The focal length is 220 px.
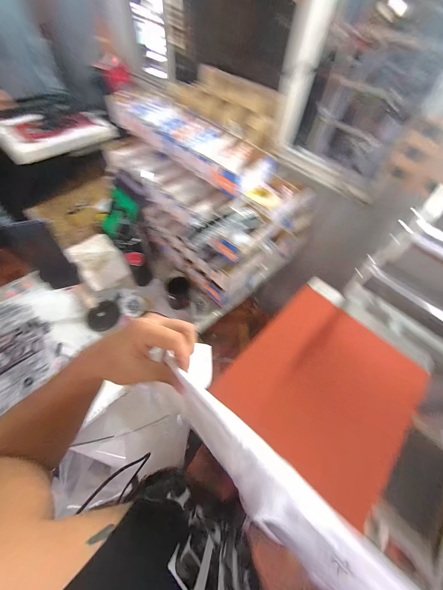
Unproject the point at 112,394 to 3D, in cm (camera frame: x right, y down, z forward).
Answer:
(-31.0, 28.4, 64.1)

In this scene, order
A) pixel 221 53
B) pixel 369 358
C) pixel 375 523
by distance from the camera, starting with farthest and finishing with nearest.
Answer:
pixel 221 53, pixel 369 358, pixel 375 523

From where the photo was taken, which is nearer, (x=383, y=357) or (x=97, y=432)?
(x=383, y=357)

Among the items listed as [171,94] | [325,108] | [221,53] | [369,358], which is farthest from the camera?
[221,53]

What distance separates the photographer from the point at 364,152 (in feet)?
2.468

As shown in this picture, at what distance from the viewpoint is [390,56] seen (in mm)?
647

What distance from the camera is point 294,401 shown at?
31.50 inches

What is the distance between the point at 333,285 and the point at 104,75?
1.690 meters

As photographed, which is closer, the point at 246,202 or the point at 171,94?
the point at 246,202

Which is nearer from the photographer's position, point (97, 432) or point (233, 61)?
point (97, 432)

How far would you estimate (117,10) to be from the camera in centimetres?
109.3

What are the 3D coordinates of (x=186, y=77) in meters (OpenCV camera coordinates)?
(-0.186, -1.144, 1.180)

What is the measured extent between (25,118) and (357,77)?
161.6 centimetres

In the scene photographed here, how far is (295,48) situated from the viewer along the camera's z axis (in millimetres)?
697

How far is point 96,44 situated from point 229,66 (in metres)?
0.802

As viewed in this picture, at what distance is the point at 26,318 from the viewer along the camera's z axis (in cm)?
75.4

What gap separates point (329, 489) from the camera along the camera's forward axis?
2.112 feet

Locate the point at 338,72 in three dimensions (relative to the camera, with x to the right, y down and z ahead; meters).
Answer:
(0.391, -0.744, 0.751)

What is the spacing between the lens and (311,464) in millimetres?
702

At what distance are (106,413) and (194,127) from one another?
117.1 centimetres

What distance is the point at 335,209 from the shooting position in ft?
2.684

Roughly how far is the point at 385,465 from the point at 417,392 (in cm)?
20.0

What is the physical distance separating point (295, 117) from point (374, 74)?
250 mm
